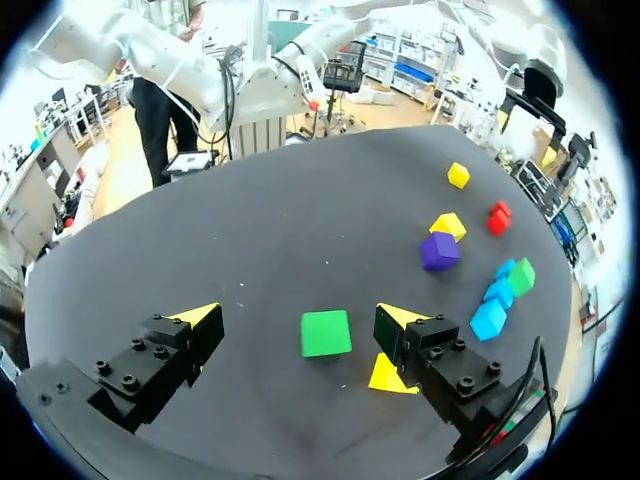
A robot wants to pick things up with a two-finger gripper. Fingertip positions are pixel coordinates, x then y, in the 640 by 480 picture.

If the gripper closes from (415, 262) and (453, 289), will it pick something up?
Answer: No

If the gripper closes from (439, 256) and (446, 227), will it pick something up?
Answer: No

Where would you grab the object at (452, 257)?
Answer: [[434, 218], [447, 276]]

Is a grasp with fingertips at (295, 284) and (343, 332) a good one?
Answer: No

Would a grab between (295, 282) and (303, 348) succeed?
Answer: No

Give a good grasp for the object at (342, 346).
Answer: [[284, 338], [355, 334]]

